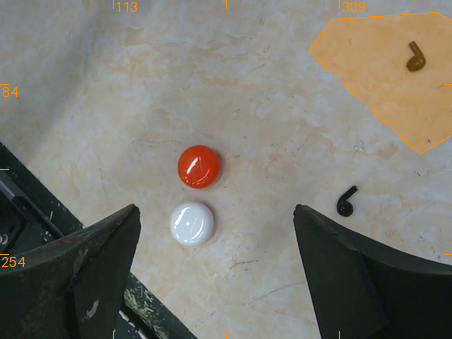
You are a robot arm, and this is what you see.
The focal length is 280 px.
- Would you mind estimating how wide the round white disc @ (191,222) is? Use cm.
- around 4.9cm
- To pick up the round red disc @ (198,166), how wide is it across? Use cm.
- around 4.9cm
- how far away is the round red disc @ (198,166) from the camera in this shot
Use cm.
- around 30.2cm
